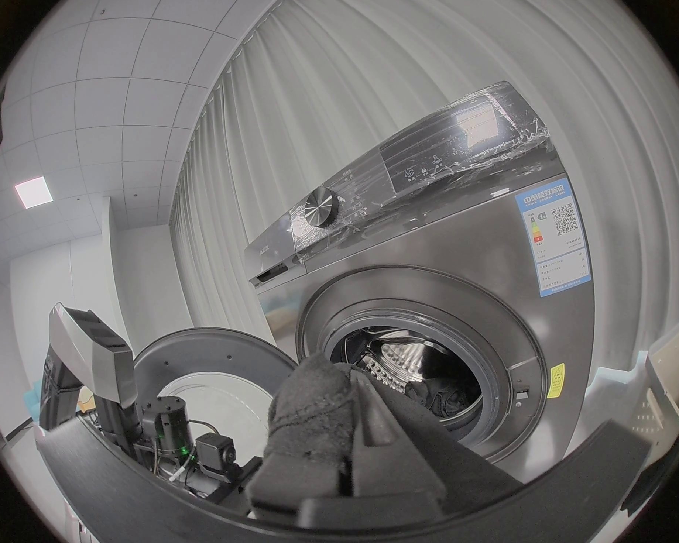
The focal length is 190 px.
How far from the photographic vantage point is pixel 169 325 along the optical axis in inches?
101.75

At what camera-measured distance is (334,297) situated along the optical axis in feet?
1.051

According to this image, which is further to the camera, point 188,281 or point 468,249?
point 188,281

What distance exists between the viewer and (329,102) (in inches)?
27.33

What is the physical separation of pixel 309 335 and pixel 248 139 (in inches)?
49.96

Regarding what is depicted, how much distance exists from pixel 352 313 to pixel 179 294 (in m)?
3.937

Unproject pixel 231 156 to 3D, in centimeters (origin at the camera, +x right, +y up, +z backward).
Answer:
(-78.7, 83.4, -115.0)

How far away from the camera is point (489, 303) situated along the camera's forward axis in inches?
7.24

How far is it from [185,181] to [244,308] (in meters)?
2.212

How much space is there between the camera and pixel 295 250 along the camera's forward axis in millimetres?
320

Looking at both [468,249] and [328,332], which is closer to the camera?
[468,249]

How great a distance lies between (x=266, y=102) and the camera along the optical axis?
88.2 cm

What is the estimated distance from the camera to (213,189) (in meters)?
1.401

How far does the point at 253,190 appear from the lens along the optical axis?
3.383ft

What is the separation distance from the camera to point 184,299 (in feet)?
9.586

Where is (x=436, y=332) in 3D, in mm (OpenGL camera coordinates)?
(124, -78, -224)

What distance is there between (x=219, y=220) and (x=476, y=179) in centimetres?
172.1

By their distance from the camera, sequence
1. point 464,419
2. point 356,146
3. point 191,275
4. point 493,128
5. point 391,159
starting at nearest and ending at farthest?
point 493,128 < point 391,159 < point 464,419 < point 356,146 < point 191,275

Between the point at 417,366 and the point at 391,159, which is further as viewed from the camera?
the point at 417,366

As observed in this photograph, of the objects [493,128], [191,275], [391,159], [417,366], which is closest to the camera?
[493,128]

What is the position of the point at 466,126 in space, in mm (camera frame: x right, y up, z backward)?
(134, 154, -148)

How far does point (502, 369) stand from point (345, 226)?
0.935 feet

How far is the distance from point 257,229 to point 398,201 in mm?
1039
